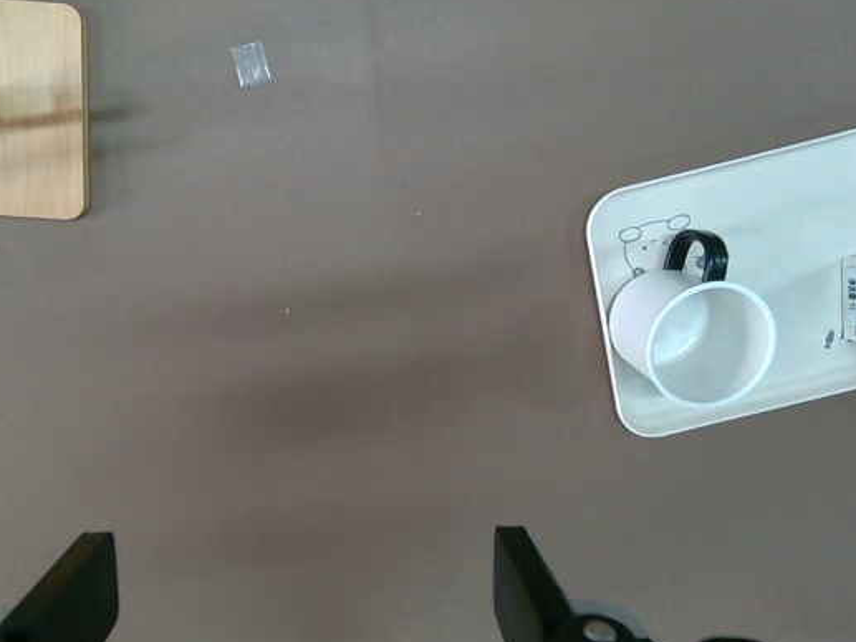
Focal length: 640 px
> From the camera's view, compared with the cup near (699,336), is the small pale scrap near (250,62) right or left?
left
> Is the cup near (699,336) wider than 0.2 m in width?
no
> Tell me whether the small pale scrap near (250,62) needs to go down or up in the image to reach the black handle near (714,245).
down
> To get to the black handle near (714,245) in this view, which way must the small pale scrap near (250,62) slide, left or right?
right
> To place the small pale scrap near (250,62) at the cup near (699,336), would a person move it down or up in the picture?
down
